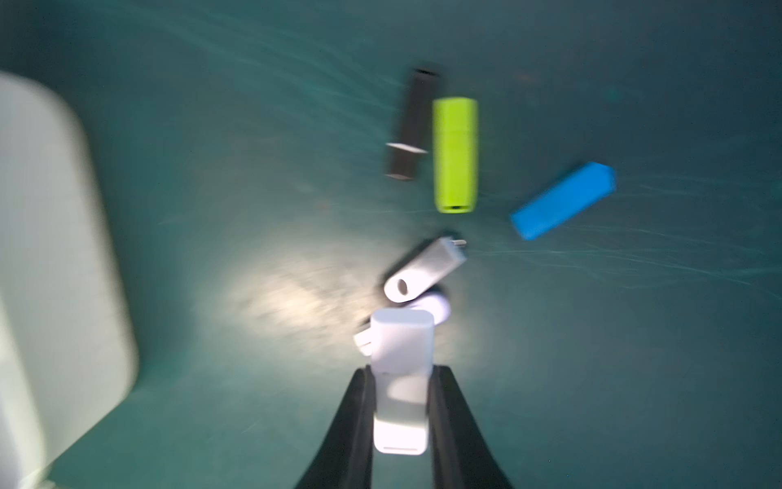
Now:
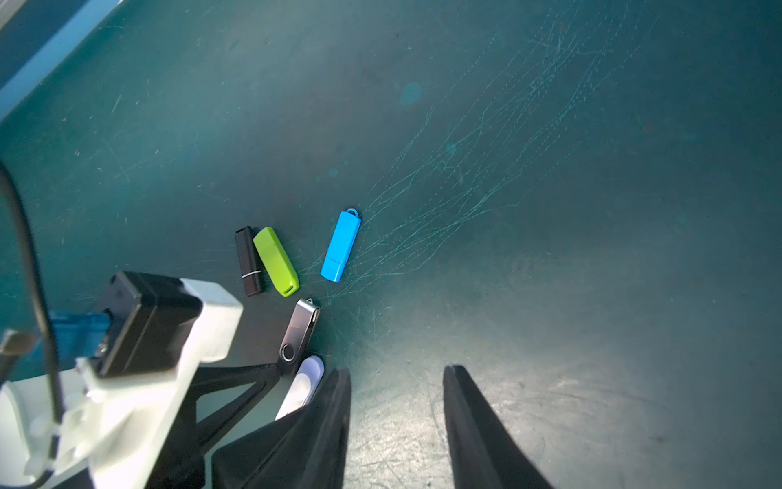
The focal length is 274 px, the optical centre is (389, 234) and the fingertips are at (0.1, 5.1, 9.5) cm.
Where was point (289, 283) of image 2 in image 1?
[460, 201]
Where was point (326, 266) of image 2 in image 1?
[526, 213]
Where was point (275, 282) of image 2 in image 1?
[440, 186]
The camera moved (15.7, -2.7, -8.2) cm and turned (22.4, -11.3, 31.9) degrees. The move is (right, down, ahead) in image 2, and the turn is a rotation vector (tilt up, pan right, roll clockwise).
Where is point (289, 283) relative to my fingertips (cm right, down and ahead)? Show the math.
In image 1: (460, 201)
Lens distortion: small
Without the rotation = (460, 201) rotated by (-22.4, 11.3, -31.9) degrees = (519, 255)
Parallax in x = 519 - 289 = 230 px
Pixels from centre = 519 - 389 = 130 px
Depth = (focal length × move right - pixels from centre × move ahead) / parallax = (274 × 15.7 - 130 × (-8.2)) / 230 = (4301.8 - (-1066)) / 230 = 5367.8 / 230 = 23.3 cm
Right of the camera ≈ -8.5 cm
Down from the camera ≈ 3.9 cm
From the fingertips = (right, down, depth) - fingertips = (-8.5, 3.9, 23.3) - (0.1, 5.1, 9.5) = (-8.6, -1.2, 13.8) cm
Between the fingers? no
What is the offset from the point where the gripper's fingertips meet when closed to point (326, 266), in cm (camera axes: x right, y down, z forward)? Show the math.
In image 1: (526, 213)
Lens distortion: small
Without the rotation = (526, 213) rotated by (-22.4, 11.3, -31.9) degrees = (591, 226)
Parallax in x = 591 - 326 = 265 px
Pixels from centre = 591 - 389 = 202 px
Depth = (focal length × move right - pixels from centre × move ahead) / parallax = (274 × 15.7 - 202 × (-8.2)) / 265 = (4301.8 - (-1656.4)) / 265 = 5958.2 / 265 = 22.5 cm
Right of the camera ≈ -5.2 cm
Down from the camera ≈ 2.4 cm
From the fingertips = (right, down, depth) - fingertips = (-5.2, 2.4, 22.5) - (0.1, 5.1, 9.5) = (-5.3, -2.7, 13.0) cm
Between the fingers? no
